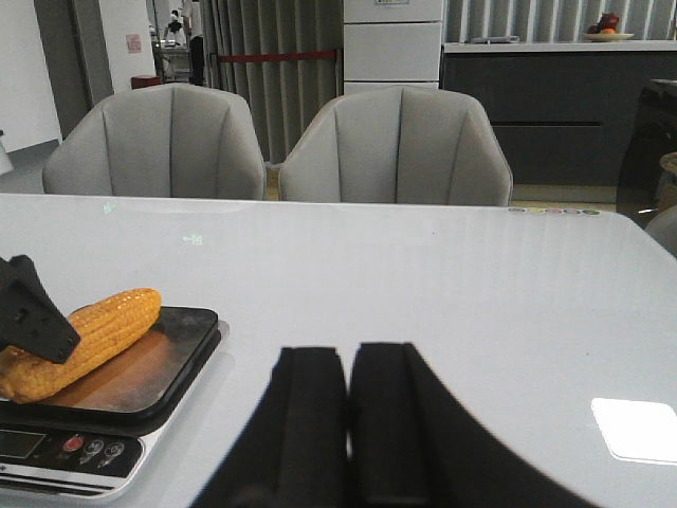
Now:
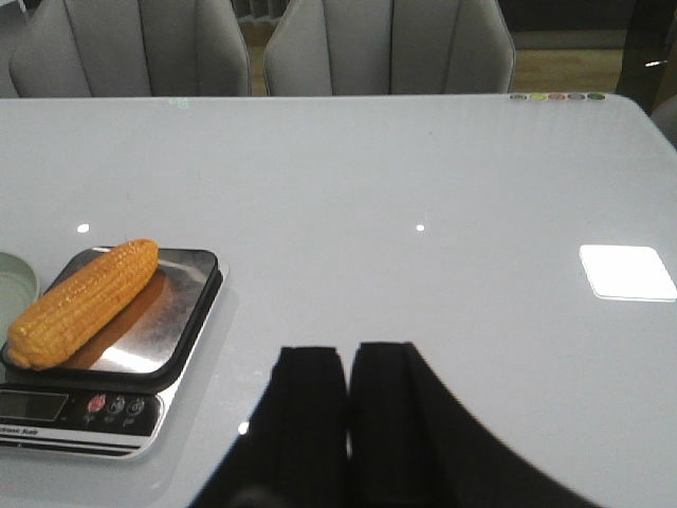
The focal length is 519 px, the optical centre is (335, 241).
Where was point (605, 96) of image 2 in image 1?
[599, 212]
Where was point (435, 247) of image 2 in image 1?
[438, 325]
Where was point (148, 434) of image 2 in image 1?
[124, 476]
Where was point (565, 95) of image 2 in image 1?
[561, 210]
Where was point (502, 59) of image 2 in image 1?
[501, 182]
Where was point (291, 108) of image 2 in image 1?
[301, 210]
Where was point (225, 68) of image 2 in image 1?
[243, 181]
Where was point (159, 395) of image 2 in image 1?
[141, 439]
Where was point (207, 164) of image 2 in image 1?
[217, 249]
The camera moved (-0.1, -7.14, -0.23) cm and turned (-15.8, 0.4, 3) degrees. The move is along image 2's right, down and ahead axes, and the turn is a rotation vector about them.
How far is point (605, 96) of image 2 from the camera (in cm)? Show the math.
In image 1: (599, 212)
Lens distortion: small
Without the rotation = (599, 212) rotated by (15.8, -0.4, -3) degrees = (604, 48)
Shift in y = 48 - 96 = -48 px
Pixels from centre = 48 - 241 = -193 px
Depth = (focal length * move down - pixels from centre * move ahead) / shift = (519 * (-7.14) - (-193) * (-0.23)) / (-48) = (-3705.66 - 44.39) / (-48) = -3750.05 / (-48) = 78.1 cm
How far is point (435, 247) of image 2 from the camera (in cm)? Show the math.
In image 1: (438, 325)
Lens distortion: small
Without the rotation = (438, 325) rotated by (15.8, -0.4, -3) degrees = (434, 176)
Shift in y = 176 - 247 = -71 px
Pixels from centre = 176 - 241 = -65 px
Depth = (focal length * move down - pixels from centre * move ahead) / shift = (519 * (-7.14) - (-65) * (-0.23)) / (-71) = (-3705.66 - 14.95) / (-71) = -3720.61 / (-71) = 52.4 cm
